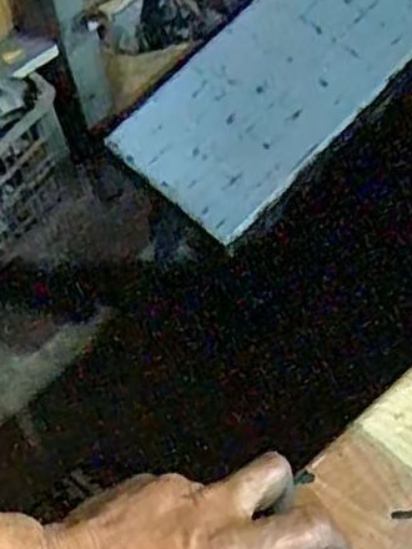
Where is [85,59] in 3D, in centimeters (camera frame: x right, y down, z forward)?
(-17.1, -30.0, 110.5)

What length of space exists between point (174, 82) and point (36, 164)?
0.791 ft

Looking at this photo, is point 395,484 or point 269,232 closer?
point 395,484

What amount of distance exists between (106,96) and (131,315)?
369 millimetres

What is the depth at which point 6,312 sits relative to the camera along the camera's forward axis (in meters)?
1.301

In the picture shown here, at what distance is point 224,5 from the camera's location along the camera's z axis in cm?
121.2

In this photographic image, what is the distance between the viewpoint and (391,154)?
123.5cm

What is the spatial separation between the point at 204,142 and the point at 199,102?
0.055 meters

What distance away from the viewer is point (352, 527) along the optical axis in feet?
1.252

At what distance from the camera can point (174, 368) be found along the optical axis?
52.47 inches

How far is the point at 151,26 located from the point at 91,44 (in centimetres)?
10.9

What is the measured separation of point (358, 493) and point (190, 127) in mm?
612

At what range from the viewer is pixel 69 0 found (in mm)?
1006

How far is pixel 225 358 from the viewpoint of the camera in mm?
1330

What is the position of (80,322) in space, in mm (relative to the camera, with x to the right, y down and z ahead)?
(-222, 87, 1333)

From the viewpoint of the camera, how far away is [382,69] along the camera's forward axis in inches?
38.04

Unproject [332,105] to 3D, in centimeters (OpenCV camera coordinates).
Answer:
(15.1, -19.9, 93.9)

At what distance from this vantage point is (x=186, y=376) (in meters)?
1.330

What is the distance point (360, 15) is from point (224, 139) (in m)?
0.246
